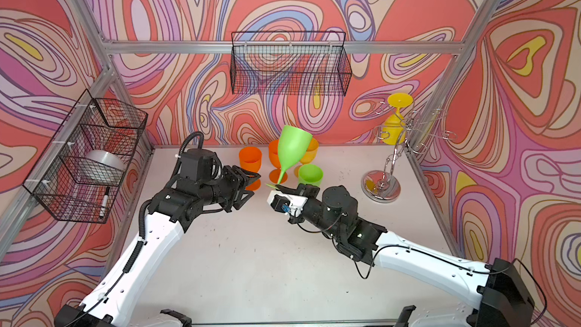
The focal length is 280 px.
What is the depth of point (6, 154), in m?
0.589
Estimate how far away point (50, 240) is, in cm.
70.8
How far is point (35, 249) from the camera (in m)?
0.657
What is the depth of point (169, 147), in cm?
126.8
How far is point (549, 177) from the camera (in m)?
0.652
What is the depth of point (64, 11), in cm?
77.3
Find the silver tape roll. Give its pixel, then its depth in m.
(98, 166), 0.710 m
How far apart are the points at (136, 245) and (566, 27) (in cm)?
101.5
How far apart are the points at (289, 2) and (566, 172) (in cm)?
84.0
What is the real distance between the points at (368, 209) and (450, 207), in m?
0.299
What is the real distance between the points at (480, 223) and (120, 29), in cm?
130.7
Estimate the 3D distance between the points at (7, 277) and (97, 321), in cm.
37.4
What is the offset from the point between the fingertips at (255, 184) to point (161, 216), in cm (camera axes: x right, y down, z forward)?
-15.8, 4.8, -23.9
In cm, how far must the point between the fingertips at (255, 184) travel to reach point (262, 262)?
30.7
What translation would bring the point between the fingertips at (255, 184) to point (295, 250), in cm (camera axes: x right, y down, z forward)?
12.5, 23.2, 18.8
